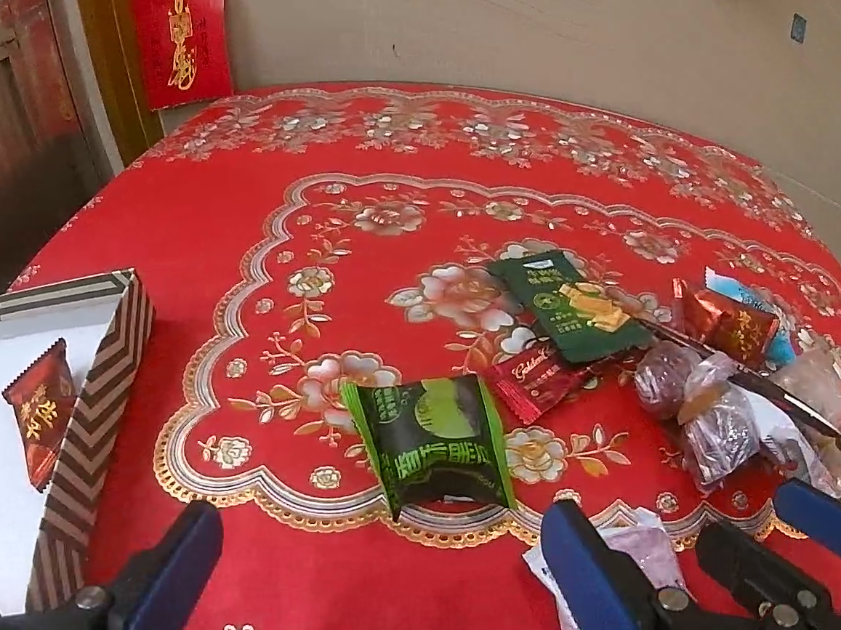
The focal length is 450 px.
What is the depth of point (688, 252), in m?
0.281
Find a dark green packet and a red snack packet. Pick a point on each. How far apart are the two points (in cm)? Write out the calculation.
Dark green packet: pixel (432, 437), depth: about 15.6 cm
Red snack packet: pixel (41, 394), depth: about 16.9 cm
Difference across the image: about 18.1 cm
Depth difference = 16.9 - 15.6 = 1.3 cm
Straight-line distance = sqrt(difference across the image^2 + depth difference^2) = sqrt(18.1^2 + 1.3^2) = 18.1 cm
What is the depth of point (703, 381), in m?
0.161
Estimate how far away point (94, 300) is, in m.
0.222
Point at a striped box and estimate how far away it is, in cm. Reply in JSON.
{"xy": [78, 479], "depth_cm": 15.2}
